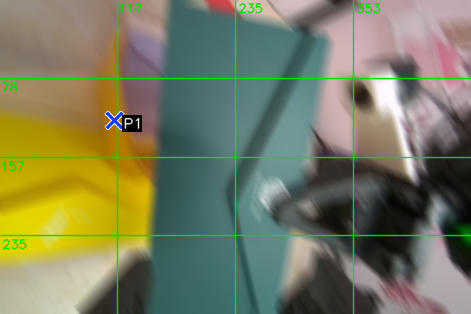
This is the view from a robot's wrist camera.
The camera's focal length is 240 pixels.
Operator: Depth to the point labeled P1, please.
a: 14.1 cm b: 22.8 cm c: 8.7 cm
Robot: b
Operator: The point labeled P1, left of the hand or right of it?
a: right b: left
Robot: b
